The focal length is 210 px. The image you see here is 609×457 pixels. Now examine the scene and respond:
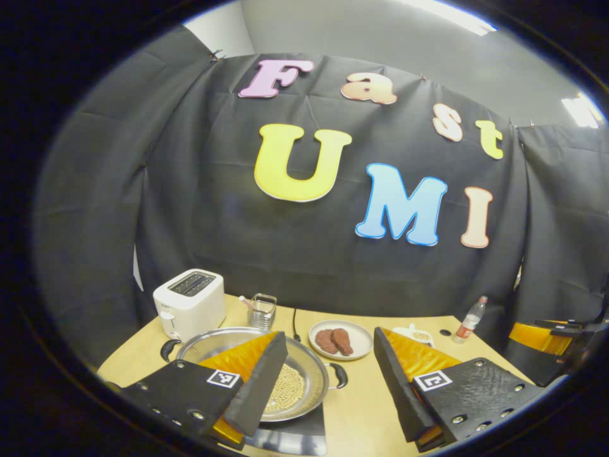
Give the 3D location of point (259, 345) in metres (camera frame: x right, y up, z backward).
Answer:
(-0.035, -0.092, -0.119)

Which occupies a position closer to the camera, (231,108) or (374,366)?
(374,366)

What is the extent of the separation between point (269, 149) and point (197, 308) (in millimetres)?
637

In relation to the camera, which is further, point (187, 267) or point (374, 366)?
point (187, 267)

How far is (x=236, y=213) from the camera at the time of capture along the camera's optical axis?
0.738m

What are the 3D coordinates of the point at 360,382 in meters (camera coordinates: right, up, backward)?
(0.121, -0.447, -0.360)

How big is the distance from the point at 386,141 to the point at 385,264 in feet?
1.858

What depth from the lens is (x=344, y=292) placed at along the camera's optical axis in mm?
772

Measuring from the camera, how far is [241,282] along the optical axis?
2.530ft

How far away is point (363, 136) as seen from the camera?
0.696 meters

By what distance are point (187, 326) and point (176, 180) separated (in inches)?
25.29

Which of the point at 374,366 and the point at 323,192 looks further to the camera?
the point at 323,192

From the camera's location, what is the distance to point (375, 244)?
0.748 meters

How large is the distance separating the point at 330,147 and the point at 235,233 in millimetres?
513

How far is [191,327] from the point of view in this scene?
386 mm

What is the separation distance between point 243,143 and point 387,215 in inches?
25.41

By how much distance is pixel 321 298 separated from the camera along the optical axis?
30.59 inches

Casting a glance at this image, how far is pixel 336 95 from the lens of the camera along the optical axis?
67.5 cm

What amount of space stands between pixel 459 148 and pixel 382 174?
460mm

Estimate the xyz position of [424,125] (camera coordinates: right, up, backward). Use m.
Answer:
(0.506, 0.531, -0.673)

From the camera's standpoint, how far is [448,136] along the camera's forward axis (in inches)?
26.41
